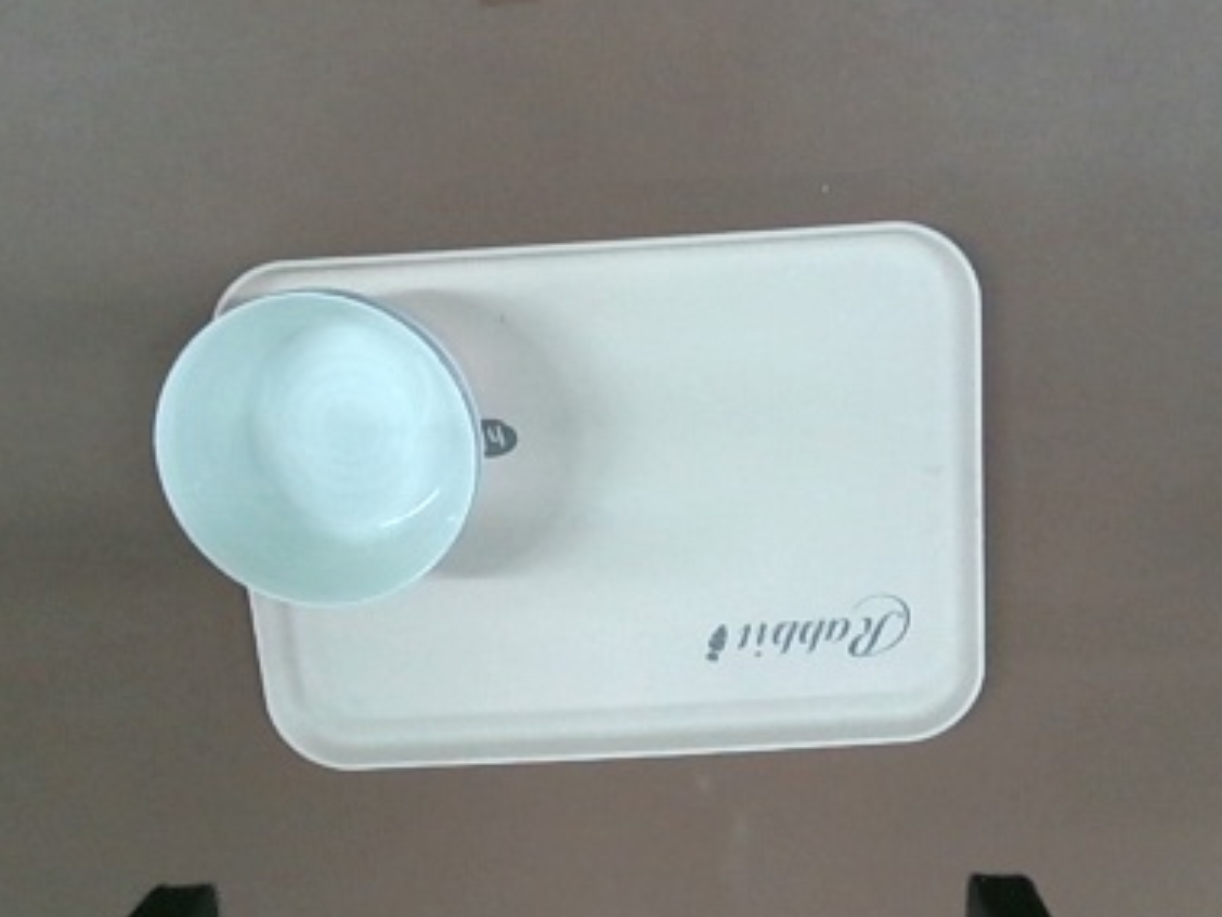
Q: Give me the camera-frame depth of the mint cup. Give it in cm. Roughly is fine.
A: The mint cup sits about 50 cm away.
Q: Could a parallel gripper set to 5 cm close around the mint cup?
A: no
